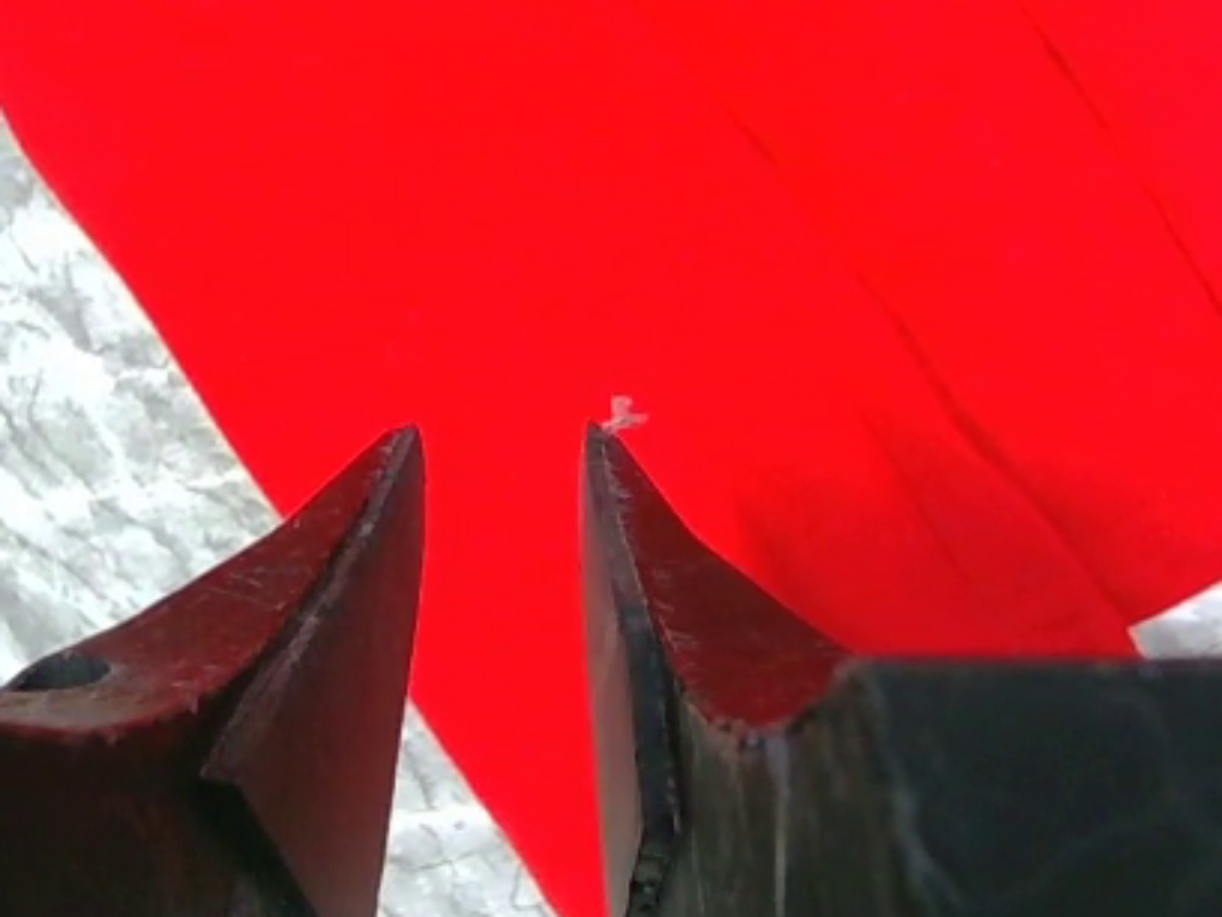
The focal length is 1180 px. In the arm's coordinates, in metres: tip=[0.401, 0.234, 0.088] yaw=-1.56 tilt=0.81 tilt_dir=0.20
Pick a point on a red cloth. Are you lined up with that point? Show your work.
Red cloth: pixel (879, 37)
Going straight down, the gripper lands at: (584, 384)
Gap right in the picture ≈ 0.051 m
Gap up in the picture ≈ 0.061 m
Picture right, in the arm's axes = (cos(yaw), sin(yaw)) = (cos(-1.56), sin(-1.56)) = (0.011, -1.000)
Picture up, in the arm's axes = (-sin(yaw), cos(yaw)) = (1.000, 0.011)
Move = gap right × picture right + gap up × picture up = 0.051 × (0.011, -1.000) + 0.061 × (1.000, 0.011) = (0.062, -0.050) m
New position = tip + move = (0.401, 0.234) + (0.062, -0.050) = (0.463, 0.184) m
Distance to move = √(0.062² + (-0.050)²) = 0.080 m
Lined up (within 0.02 m)? 0.080 ≥ 0.02, so no
